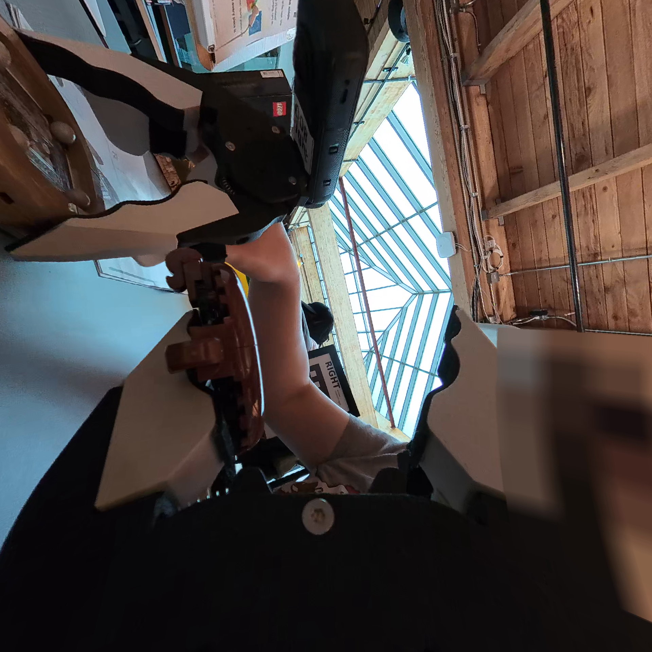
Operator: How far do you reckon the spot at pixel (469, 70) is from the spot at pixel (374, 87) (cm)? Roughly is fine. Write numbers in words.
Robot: two hundred sixteen centimetres
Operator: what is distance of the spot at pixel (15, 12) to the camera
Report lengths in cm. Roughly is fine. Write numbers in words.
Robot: eighteen centimetres
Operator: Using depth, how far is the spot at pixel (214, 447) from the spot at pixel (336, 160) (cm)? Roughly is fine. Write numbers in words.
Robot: eighteen centimetres
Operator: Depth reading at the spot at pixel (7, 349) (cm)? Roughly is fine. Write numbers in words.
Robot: eleven centimetres
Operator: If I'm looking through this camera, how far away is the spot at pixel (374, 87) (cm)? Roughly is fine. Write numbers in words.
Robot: four hundred eleven centimetres
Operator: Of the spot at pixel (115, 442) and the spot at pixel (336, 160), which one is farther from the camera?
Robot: the spot at pixel (336, 160)
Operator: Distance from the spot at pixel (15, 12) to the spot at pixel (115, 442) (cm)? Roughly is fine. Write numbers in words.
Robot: thirty centimetres
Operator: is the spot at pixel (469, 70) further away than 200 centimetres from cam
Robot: yep
